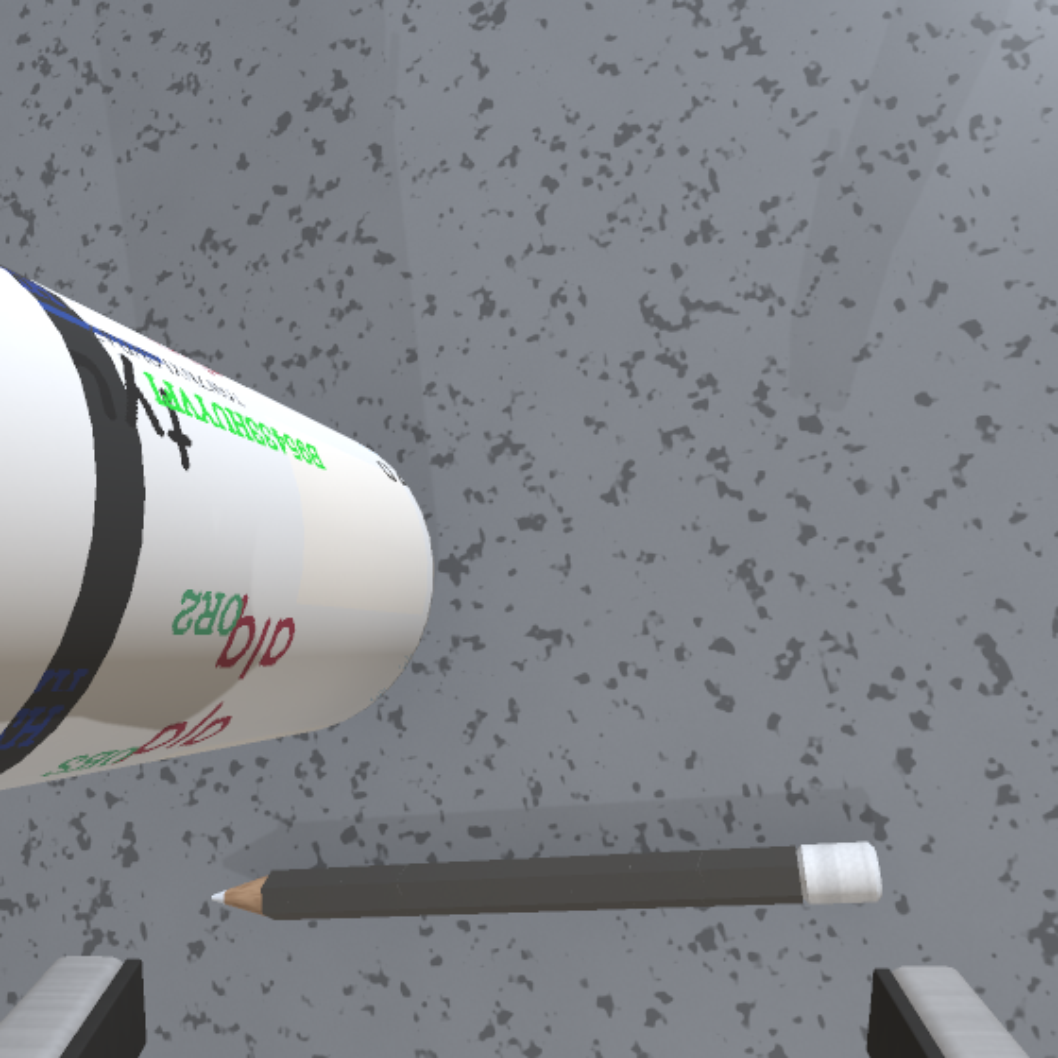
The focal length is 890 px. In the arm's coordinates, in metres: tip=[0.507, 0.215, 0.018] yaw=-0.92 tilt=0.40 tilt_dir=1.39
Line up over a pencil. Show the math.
Pencil: at (569, 883)
Where the gripper would land: (625, 841)
Offset right in the picture ≈ -0.009 m
Offset up in the picture ≈ -0.007 m
Picture right, in the arm's axes = (cos(yaw), sin(yaw)) = (cos(-0.92), sin(-0.92)) = (0.606, -0.796)
Picture up, in the arm's axes = (-sin(yaw), cos(yaw)) = (0.796, 0.606)
Move = offset right × picture right + offset up × picture up = -0.009 × (0.606, -0.796) + (-0.007) × (0.796, 0.606) = (-0.011, 0.003) m
Target = tip + move = (0.507, 0.215) + (-0.011, 0.003) = (0.496, 0.218) m
Length of the move = √((-0.011)² + 0.003²) = 0.011 m
Lined up before the move (within 0.02 m)? 0.011 < 0.02, so yes
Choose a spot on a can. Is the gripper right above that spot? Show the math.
Can: at (182, 554)
Where the gripper would land: (625, 841)
Offset right in the picture ≈ -0.040 m
Offset up in the picture ≈ 0.048 m
Picture right, in the arm's axes = (cos(yaw), sin(yaw)) = (cos(-0.92), sin(-0.92)) = (0.606, -0.796)
Picture up, in the arm's axes = (-sin(yaw), cos(yaw)) = (0.796, 0.606)
Move = offset right × picture right + offset up × picture up = -0.040 × (0.606, -0.796) + 0.048 × (0.796, 0.606) = (0.014, 0.061) m
Target = tip + move = (0.507, 0.215) + (0.014, 0.061) = (0.521, 0.276) m
Length of the move = √(0.014² + 0.061²) = 0.063 m
Lined up (within 0.02 m)? 0.063 ≥ 0.02, so no
